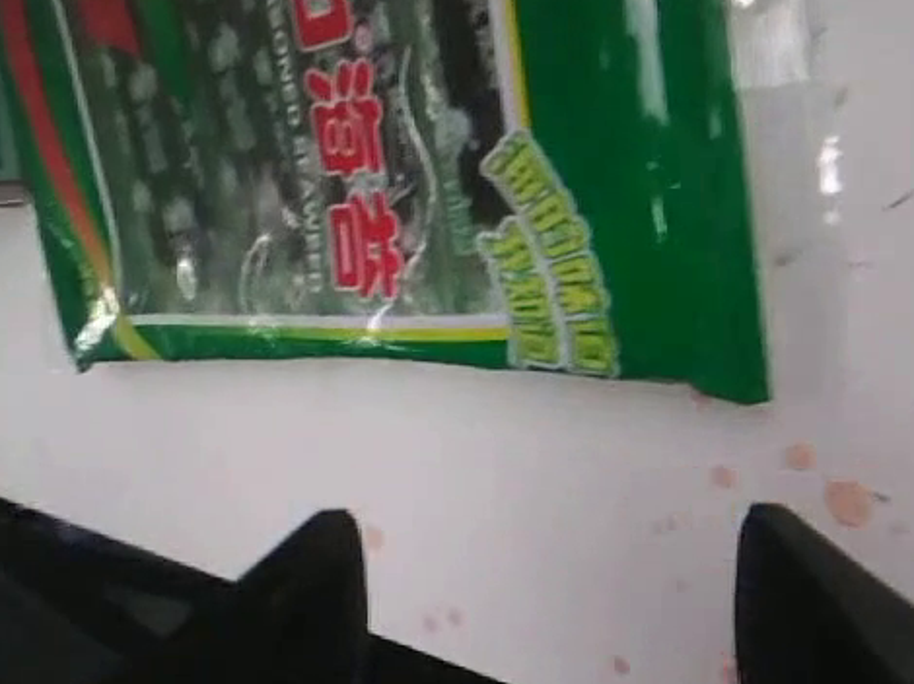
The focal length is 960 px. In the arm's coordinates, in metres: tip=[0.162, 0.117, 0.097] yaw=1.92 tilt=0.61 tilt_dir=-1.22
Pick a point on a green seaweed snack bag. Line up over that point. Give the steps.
Green seaweed snack bag: pixel (403, 156)
Where the gripper would land: (838, 375)
Error right in the picture ≈ -0.101 m
Error up in the picture ≈ 0.040 m
Picture right, in the arm's axes = (cos(yaw), sin(yaw)) = (cos(1.92), sin(1.92)) = (-0.342, 0.940)
Picture up, in the arm's axes = (-sin(yaw), cos(yaw)) = (-0.940, -0.342)
Move = error right × picture right + error up × picture up = -0.101 × (-0.342, 0.940) + 0.040 × (-0.940, -0.342) = (-0.003, -0.109) m
Goal = tip + move = (0.162, 0.117) + (-0.003, -0.109) = (0.159, 0.008) m
Distance to move = √((-0.003)² + (-0.109)²) = 0.109 m
Already lined up (within 0.02 m)? 0.109 ≥ 0.02, so no
